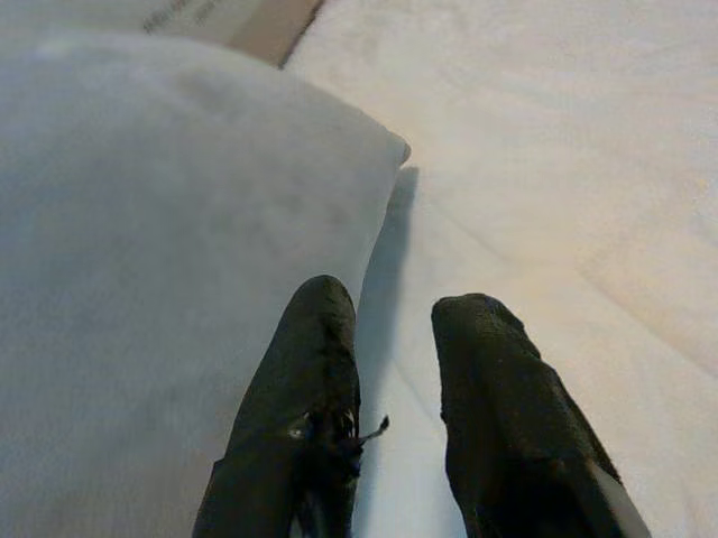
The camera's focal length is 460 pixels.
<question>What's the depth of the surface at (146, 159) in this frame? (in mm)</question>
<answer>Approx. 195 mm</answer>
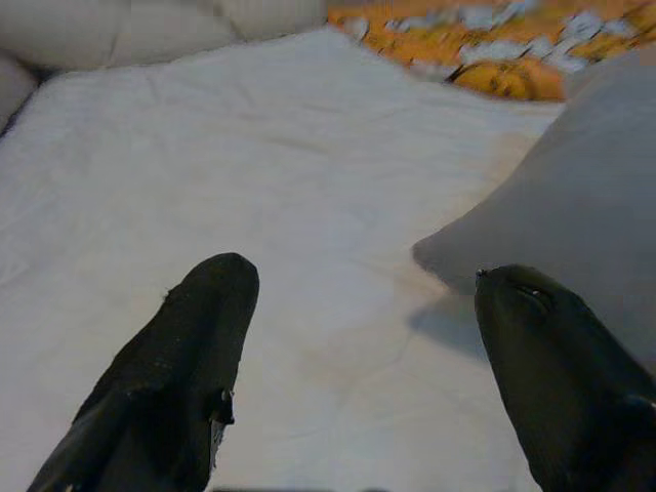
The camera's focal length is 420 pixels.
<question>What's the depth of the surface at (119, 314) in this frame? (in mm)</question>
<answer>Approx. 370 mm</answer>
